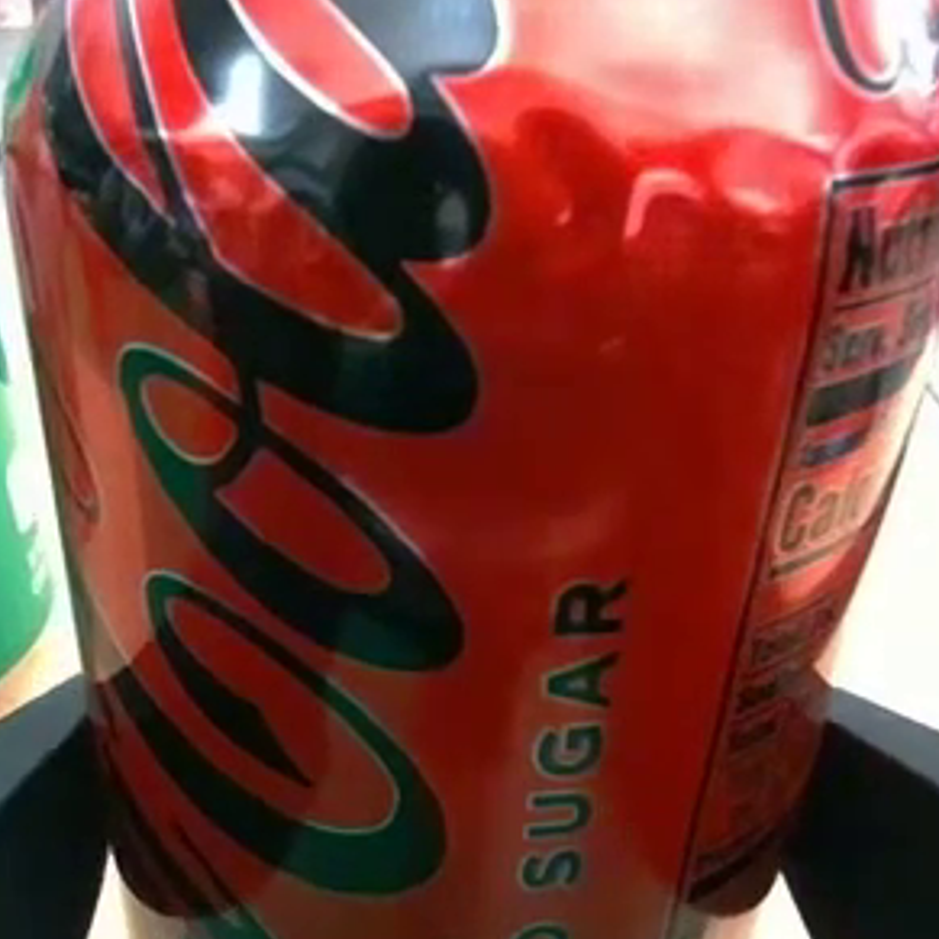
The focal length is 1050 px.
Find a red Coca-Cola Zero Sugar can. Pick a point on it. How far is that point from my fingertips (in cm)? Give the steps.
Where the fingertips would meet: at (465, 723), depth ≈ 10.9 cm
Red Coca-Cola Zero Sugar can: at (463, 459), depth ≈ 5.6 cm
Ahead = object depth - fingertip depth = 5.6 - 10.9 = -5.3 cm
Right of the fingertips ≈ -0.5 cm
Down from the fingertips ≈ -2.3 cm
Straight-line distance = √(ahead² + right² + down²) = √((-5.3)² + (-0.5)² + (-2.3)²) = 5.8 cm
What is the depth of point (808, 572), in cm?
6.5
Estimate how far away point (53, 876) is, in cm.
8.5
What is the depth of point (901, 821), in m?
0.081
